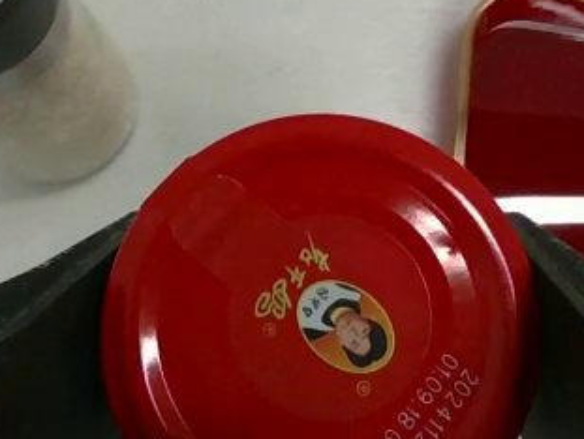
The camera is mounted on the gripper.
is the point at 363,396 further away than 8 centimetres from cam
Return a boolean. True
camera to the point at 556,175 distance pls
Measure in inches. 11.3 inches
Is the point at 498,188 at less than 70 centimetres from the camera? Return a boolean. True
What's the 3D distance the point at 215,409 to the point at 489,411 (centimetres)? 3.9 centimetres
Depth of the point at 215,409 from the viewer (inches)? 4.2 inches
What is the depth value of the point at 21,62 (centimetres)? 19.0 centimetres
